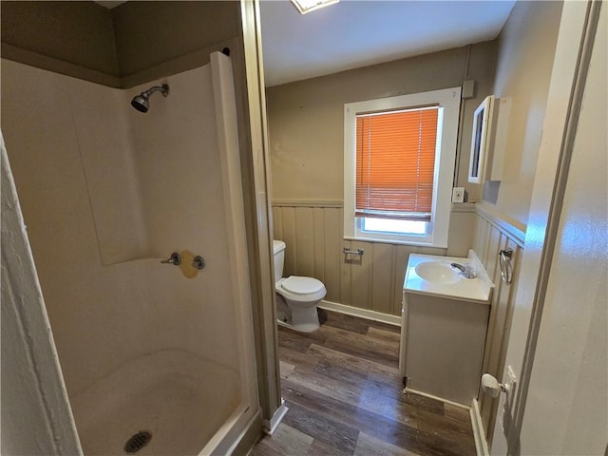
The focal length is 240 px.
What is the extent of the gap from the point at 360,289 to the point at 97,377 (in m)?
1.97

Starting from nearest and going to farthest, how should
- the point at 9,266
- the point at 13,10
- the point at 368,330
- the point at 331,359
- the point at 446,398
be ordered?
the point at 9,266
the point at 13,10
the point at 446,398
the point at 331,359
the point at 368,330

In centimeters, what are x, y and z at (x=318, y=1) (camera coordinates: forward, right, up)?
(117, 7, 112)

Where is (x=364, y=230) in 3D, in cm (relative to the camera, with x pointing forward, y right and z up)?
(224, 57, -2)

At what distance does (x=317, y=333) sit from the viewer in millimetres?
2090

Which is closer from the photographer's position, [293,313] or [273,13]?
[273,13]

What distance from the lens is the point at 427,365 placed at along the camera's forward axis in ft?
4.79

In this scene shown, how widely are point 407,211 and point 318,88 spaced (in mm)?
1340

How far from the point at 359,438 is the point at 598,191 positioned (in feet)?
4.80

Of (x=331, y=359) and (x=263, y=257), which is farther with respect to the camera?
(x=331, y=359)

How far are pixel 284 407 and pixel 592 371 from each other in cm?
146

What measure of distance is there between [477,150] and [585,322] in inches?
57.0

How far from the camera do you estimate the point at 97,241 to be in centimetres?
136

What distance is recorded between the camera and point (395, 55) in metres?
1.76

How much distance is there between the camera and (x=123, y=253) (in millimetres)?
1464

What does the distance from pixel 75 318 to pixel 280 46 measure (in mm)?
2069

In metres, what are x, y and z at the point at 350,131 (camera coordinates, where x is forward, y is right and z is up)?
(2.07, 0.40, 0.84)

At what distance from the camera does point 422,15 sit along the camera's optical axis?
134 cm

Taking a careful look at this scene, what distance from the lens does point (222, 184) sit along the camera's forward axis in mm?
1071

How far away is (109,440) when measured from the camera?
3.91 feet

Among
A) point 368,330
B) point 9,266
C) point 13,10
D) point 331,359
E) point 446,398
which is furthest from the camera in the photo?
point 368,330

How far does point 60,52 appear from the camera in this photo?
119 centimetres

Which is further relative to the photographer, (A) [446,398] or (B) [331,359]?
(B) [331,359]
